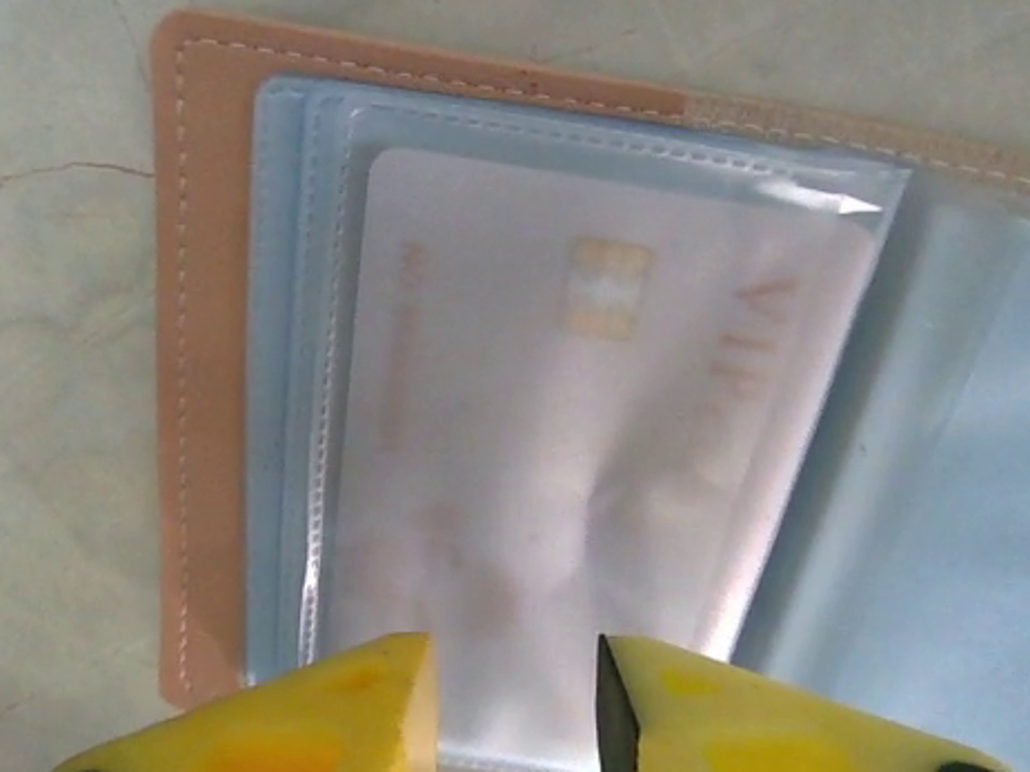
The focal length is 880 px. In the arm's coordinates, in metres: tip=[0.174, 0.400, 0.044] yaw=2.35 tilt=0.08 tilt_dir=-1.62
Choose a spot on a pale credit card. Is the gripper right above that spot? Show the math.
Pale credit card: at (581, 417)
Going straight down, the gripper lands at: (529, 503)
Gap right in the image ≈ 0.008 m
Gap up in the image ≈ 0.013 m
Image right, in the arm's axes = (cos(yaw), sin(yaw)) = (cos(2.35), sin(2.35)) = (-0.703, 0.711)
Image up, in the arm's axes = (-sin(yaw), cos(yaw)) = (-0.711, -0.703)
Move = gap right · image right + gap up · image up = 0.008 · (-0.703, 0.711) + 0.013 · (-0.711, -0.703) = (-0.015, -0.003) m
Target = tip + move = (0.174, 0.400) + (-0.015, -0.003) = (0.159, 0.397) m
Distance to move = √((-0.015)² + (-0.003)²) = 0.015 m
Lined up (within 0.02 m)? 0.015 < 0.02, so yes
